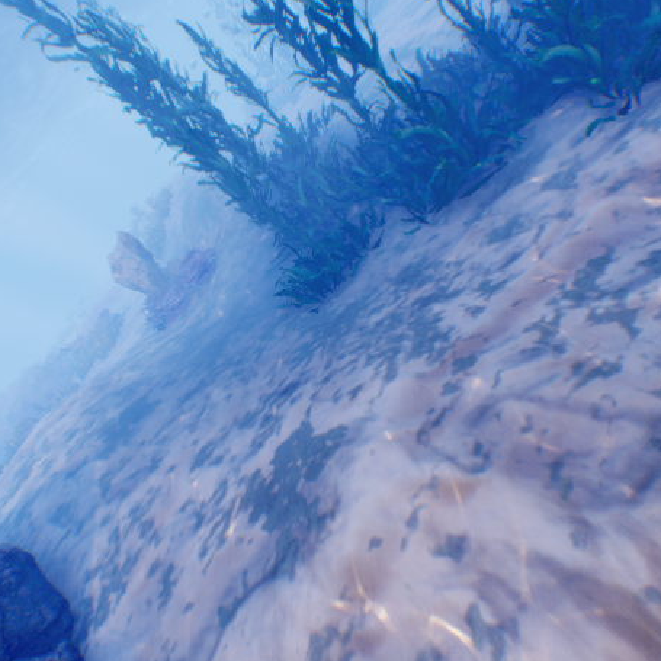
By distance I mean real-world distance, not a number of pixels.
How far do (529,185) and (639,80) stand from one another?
152cm

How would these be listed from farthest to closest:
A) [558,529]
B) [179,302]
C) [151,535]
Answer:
[179,302], [151,535], [558,529]

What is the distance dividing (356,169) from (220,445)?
18.9 feet

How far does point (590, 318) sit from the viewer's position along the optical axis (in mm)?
3744

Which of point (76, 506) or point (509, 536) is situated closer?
point (509, 536)

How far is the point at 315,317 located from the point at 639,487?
523 centimetres

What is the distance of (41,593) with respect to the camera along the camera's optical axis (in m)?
5.76

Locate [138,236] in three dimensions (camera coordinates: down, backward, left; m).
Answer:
(-6.37, -29.80, 12.91)

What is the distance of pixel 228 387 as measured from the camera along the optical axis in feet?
23.5

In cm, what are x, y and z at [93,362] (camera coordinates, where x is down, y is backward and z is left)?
(142, -2056, 1083)

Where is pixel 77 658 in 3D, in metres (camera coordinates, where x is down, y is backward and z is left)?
(3.46, -5.03, 2.70)

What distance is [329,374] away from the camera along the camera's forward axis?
550 cm

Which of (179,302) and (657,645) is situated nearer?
(657,645)

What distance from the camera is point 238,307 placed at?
1079 cm

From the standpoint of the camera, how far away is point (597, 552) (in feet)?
8.75

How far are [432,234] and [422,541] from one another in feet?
15.8

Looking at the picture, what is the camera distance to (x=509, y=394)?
3.52m

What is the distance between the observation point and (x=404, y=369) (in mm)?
4524

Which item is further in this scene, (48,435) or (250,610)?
(48,435)

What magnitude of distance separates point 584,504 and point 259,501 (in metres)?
2.76

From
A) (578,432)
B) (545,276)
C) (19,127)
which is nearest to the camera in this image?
(578,432)

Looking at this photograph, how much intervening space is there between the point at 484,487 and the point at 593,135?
15.9ft

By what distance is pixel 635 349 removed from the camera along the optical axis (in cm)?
328
